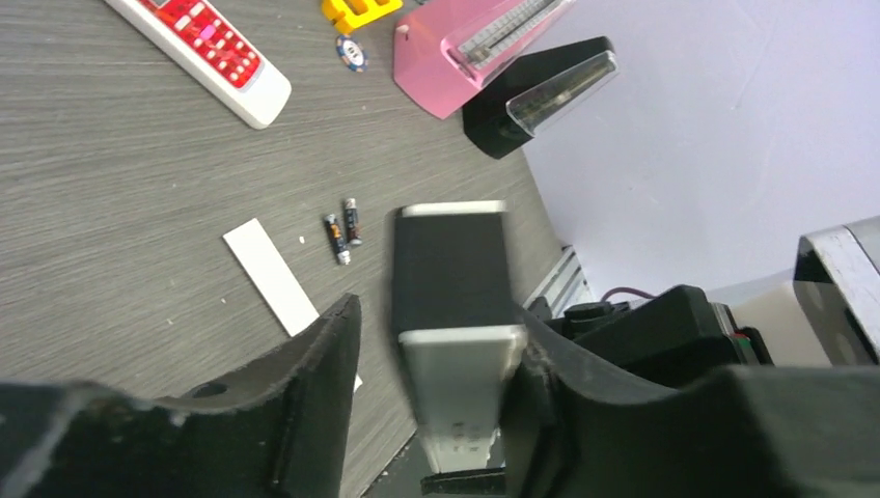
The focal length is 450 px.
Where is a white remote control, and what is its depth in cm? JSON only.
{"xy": [182, 25], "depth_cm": 29.4}
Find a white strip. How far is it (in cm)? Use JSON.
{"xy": [248, 241], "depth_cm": 30.8}
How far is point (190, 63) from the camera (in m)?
0.30
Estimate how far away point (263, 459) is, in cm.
6.0
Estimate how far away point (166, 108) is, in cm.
28.9
